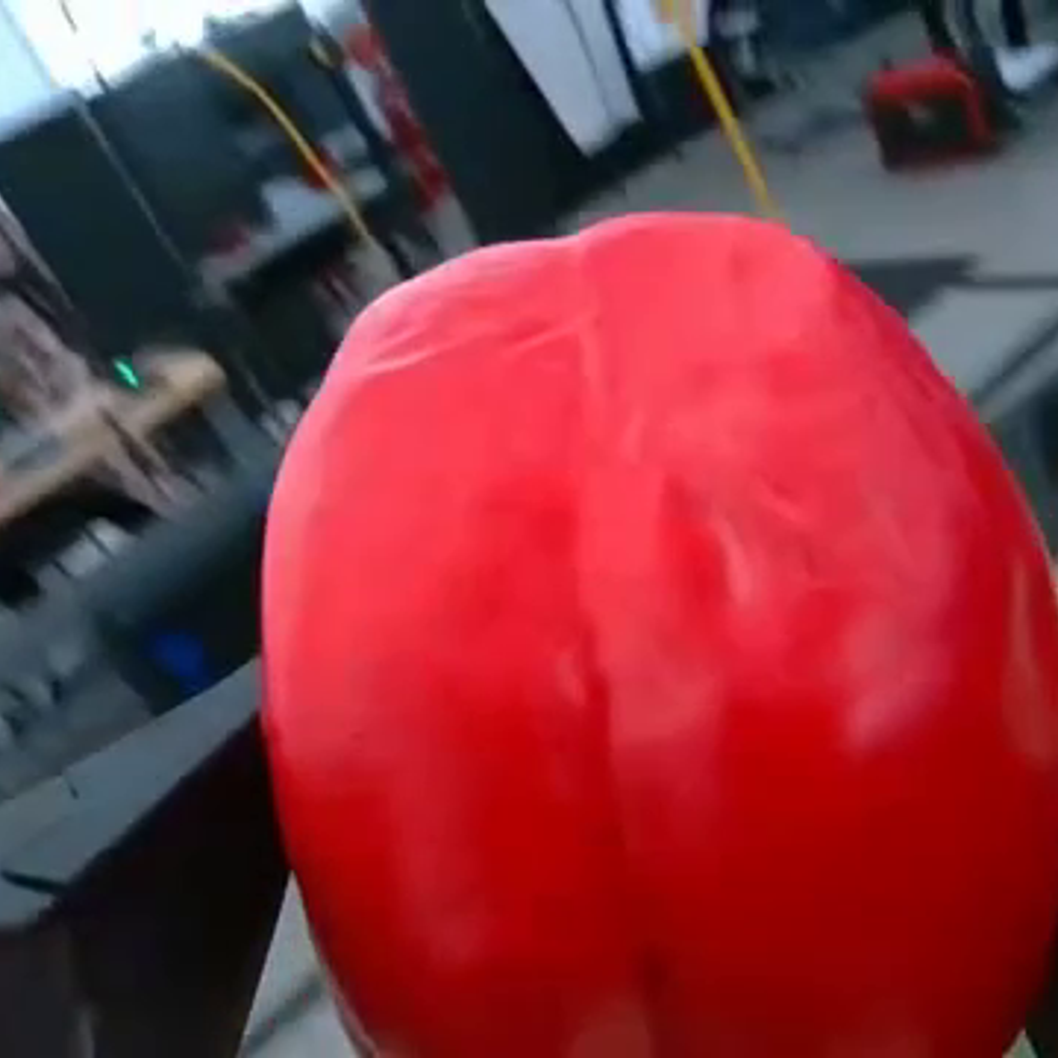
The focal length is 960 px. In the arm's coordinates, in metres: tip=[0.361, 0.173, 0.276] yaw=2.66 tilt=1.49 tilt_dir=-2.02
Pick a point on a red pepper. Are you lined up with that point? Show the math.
Red pepper: at (671, 709)
Going straight down, the gripper lands at: (627, 704)
Offset right in the image ≈ 0.010 m
Offset up in the image ≈ -0.038 m
Image right, in the arm's axes = (cos(yaw), sin(yaw)) = (cos(2.66), sin(2.66)) = (-0.886, 0.463)
Image up, in the arm's axes = (-sin(yaw), cos(yaw)) = (-0.463, -0.886)
Move = offset right × image right + offset up × image up = 0.010 × (-0.886, 0.463) + (-0.038) × (-0.463, -0.886) = (0.009, 0.038) m
New position = tip + move = (0.361, 0.173) + (0.009, 0.038) = (0.370, 0.211) m
Distance to move = √(0.009² + 0.038²) = 0.039 m
Lined up (within 0.02 m)? 0.039 ≥ 0.02, so no
